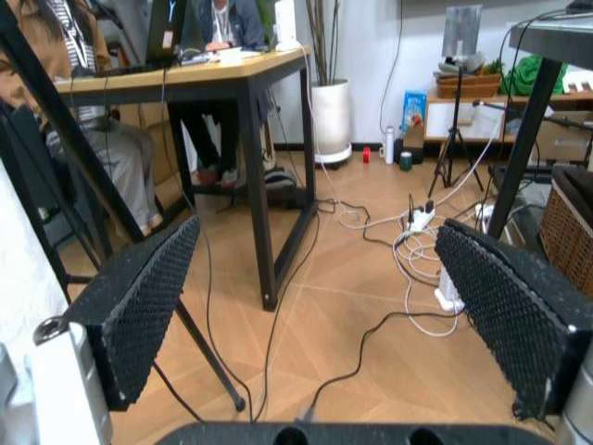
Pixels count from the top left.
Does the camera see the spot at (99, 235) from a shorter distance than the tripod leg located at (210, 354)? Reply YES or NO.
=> NO.
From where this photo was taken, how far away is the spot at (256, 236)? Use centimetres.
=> 115.0 centimeters.
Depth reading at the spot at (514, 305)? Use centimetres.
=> 7.3 centimeters.
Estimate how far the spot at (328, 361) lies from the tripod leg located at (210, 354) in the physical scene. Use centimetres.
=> 44.0 centimeters.
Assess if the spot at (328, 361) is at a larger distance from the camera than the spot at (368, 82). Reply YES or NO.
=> NO.
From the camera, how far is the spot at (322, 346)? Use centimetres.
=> 110.0 centimeters.
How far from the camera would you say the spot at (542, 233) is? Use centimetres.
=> 119.1 centimeters.
